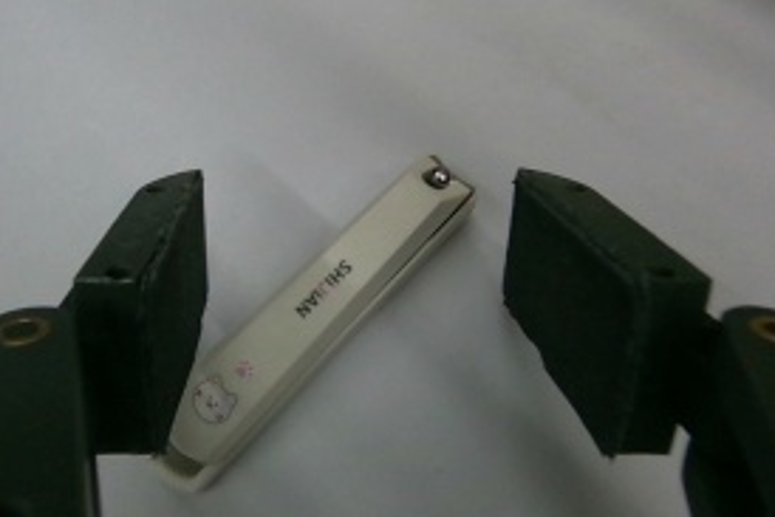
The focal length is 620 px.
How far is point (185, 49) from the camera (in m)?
0.137
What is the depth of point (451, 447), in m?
0.098
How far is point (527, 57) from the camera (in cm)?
13.3
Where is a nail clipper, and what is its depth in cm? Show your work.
Location: (321, 329)
Edge pixels: (161, 467), (448, 171)
Apparent size = √((448 - 161)² + (467 - 171)²) = 412 px
Physical size ≈ 6.7 cm
Depth = focal length · physical size / apparent size = 620 · 6.7 / 412 = 10.1 cm
